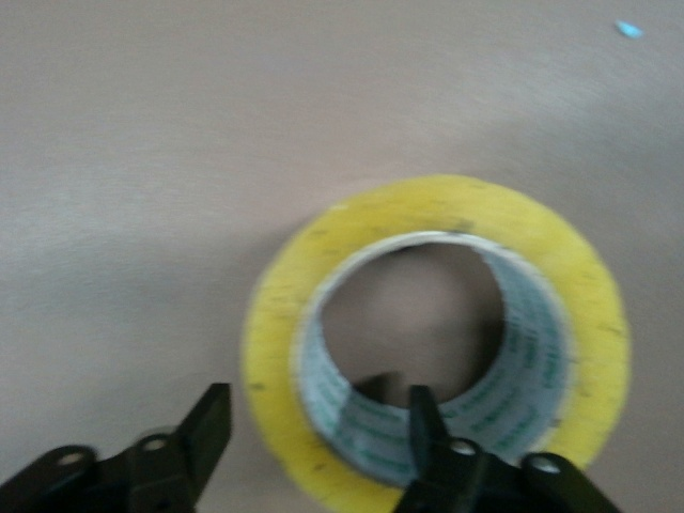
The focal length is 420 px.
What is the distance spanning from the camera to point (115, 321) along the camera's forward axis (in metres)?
0.166

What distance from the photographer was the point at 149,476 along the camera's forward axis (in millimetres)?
99

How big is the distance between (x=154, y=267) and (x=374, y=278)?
86 millimetres

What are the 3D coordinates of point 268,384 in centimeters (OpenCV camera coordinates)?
(-2.2, 3.5, 11.9)

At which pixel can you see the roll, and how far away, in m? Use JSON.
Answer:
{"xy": [433, 342], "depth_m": 0.163}

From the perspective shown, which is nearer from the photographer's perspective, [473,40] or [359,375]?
[473,40]

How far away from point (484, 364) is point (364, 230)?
0.088 metres

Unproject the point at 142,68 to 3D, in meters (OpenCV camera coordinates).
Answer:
(-0.074, -0.070, 0.150)

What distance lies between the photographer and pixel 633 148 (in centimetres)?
14.8

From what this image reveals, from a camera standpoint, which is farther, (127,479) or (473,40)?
(473,40)

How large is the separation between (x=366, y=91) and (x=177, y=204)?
0.269 feet

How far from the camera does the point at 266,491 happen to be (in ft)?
0.577

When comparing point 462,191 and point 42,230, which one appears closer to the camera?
point 462,191

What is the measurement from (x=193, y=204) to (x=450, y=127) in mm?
100

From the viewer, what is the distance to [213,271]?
0.162m

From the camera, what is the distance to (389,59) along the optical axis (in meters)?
0.146

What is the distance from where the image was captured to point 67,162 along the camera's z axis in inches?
6.18

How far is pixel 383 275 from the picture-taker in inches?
6.26
